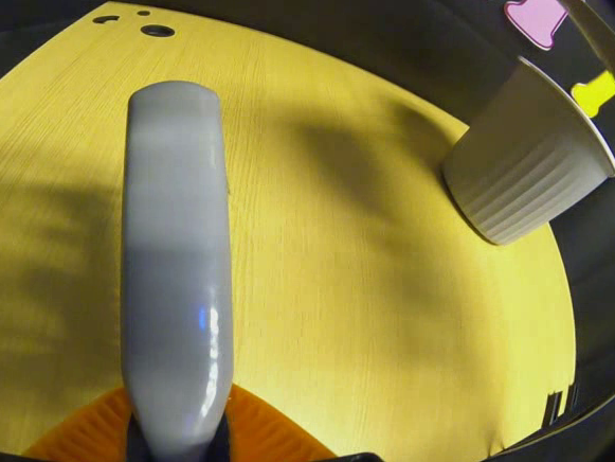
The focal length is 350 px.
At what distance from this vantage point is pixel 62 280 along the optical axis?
17.4 centimetres

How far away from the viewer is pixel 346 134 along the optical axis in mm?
442

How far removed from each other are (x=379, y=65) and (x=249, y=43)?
298mm

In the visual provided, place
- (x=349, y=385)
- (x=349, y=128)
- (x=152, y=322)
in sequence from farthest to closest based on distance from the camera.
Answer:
(x=349, y=128) > (x=349, y=385) > (x=152, y=322)

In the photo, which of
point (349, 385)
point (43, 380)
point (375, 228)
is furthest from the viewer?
point (375, 228)

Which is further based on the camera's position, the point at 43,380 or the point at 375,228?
the point at 375,228

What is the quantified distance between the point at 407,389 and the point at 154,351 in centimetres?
25.2

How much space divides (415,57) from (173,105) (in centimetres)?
69.9

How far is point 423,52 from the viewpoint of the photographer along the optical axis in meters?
0.610

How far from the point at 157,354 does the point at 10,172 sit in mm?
236

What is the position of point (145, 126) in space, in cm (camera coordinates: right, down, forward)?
(-5.7, -4.5, 10.9)

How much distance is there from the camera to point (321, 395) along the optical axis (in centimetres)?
22.3

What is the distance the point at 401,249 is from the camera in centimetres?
35.6

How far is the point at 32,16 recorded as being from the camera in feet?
1.230

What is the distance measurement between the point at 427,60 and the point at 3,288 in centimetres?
81.9

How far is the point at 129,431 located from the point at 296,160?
1.055 feet

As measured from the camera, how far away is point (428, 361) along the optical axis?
29.2 cm

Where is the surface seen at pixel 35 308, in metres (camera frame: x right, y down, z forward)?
(-0.163, 0.058, 0.154)

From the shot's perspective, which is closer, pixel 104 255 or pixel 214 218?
pixel 214 218

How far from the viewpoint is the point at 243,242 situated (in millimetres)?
263

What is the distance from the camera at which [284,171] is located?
33.6 centimetres

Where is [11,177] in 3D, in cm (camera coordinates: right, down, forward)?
(-22.8, -5.2, 18.8)
